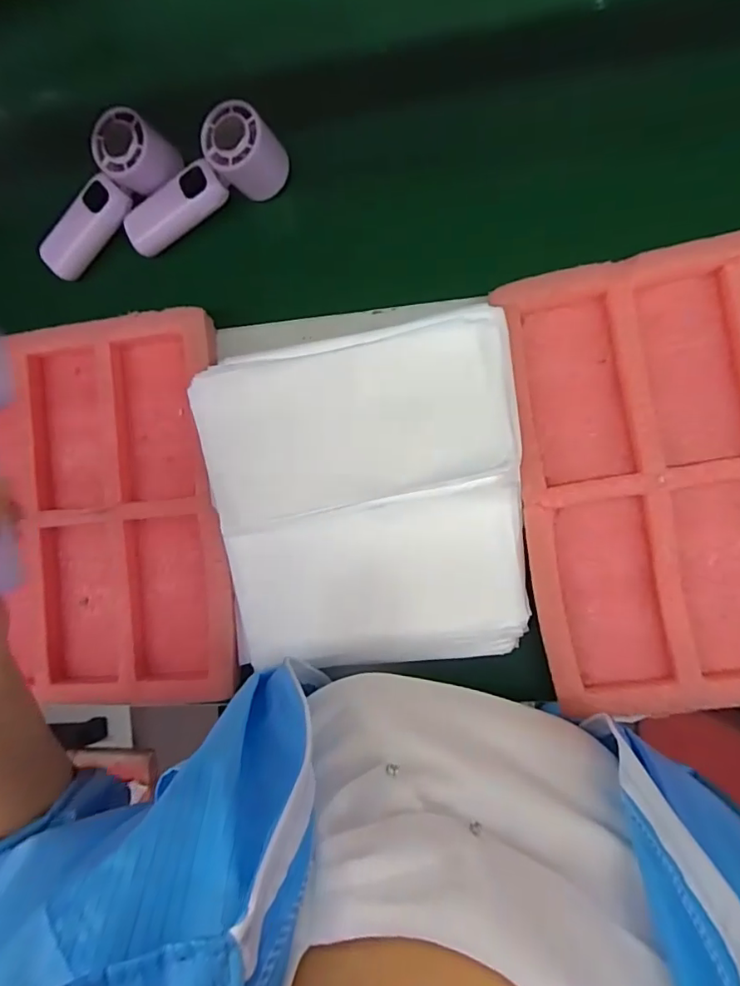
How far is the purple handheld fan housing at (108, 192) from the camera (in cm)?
46.2
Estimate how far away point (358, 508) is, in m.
0.39
